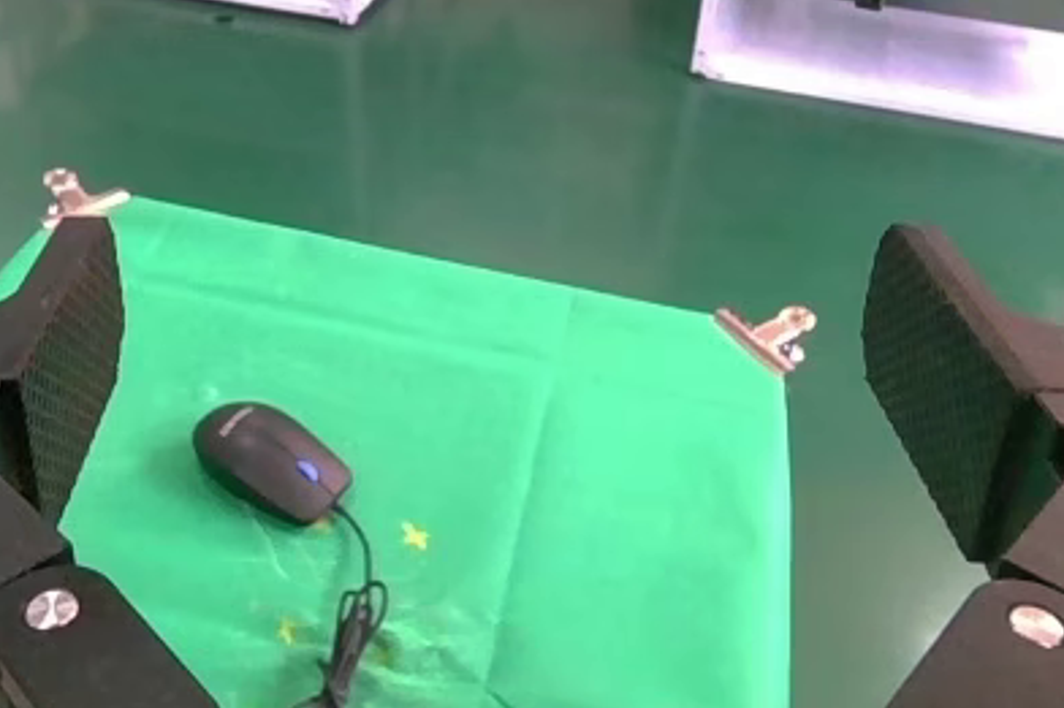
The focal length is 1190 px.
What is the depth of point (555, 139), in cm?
219.7
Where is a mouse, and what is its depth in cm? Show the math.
Position in the image: (270, 462)
Edge pixels: (209, 413), (330, 510)
Size in the image = √((330 − 209)² + (510 − 413)²) = 155 px
Real size ≈ 10.0 cm
Depth = focal length × real size / size in the image = 1190 × 10.0 / 155 = 76.8 cm
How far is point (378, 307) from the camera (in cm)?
90.4
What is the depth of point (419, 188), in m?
2.042
